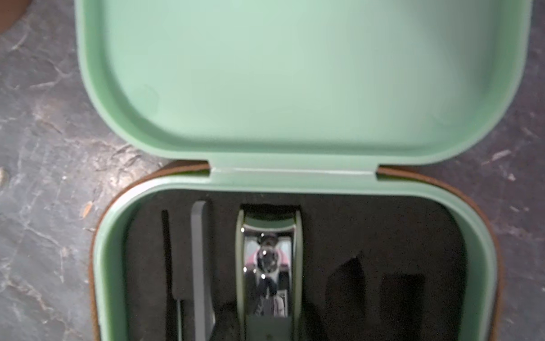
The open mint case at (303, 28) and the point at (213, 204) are 0.05 m apart.
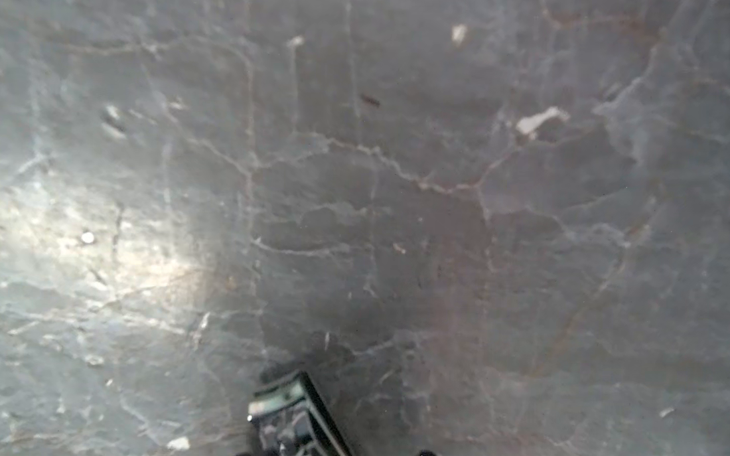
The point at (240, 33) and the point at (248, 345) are 0.06 m apart.
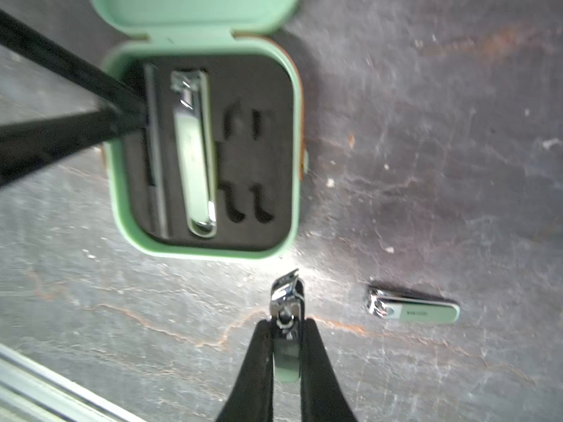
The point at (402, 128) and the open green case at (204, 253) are 0.13 m apart.
